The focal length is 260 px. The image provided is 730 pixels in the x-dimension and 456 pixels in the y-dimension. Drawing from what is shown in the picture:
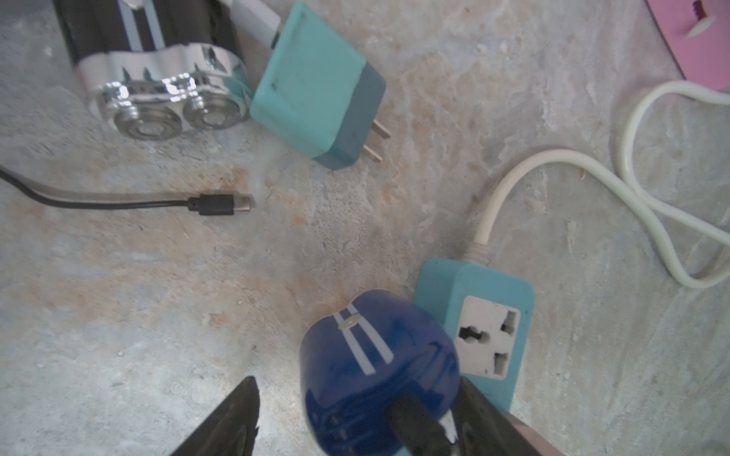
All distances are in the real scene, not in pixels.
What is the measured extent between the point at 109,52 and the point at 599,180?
272 millimetres

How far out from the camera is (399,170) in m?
0.14

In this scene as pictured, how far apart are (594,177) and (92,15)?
0.894 feet

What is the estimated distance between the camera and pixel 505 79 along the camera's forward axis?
0.525 ft

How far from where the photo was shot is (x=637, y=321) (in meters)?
0.19

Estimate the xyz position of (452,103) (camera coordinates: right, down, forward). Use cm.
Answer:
(5.8, -7.6, 15.1)

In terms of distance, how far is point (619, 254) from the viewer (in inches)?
7.38

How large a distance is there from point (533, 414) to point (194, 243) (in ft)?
0.75

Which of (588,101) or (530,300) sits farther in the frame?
(588,101)

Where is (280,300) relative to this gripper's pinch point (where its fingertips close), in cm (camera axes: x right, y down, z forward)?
(-3.8, -2.3, 3.5)

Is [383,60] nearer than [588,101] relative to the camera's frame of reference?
Yes

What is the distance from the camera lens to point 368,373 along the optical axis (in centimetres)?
8.0

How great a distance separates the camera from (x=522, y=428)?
0.10 m

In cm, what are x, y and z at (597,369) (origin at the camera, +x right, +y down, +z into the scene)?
(17.6, 8.6, 18.5)

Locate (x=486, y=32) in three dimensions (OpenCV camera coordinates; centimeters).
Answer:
(8.1, -11.9, 15.6)

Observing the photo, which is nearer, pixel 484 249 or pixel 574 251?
pixel 484 249

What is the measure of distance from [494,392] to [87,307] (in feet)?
0.62

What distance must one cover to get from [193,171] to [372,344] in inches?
4.22

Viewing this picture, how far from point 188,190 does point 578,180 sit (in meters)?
0.24

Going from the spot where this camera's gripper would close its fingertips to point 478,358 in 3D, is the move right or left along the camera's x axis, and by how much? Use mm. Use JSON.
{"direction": "right", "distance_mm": 59}

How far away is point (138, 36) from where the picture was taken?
8.5 centimetres

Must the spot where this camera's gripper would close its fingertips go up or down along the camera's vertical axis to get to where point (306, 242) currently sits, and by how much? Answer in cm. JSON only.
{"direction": "up", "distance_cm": 5.0}

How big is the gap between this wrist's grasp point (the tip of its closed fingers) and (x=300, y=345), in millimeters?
47

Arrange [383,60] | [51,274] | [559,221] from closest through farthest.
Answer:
[51,274]
[383,60]
[559,221]

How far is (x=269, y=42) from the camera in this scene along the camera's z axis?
101 mm

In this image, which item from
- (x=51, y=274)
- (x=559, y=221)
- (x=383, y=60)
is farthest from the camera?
(x=559, y=221)

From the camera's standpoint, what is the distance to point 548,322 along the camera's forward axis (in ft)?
0.57
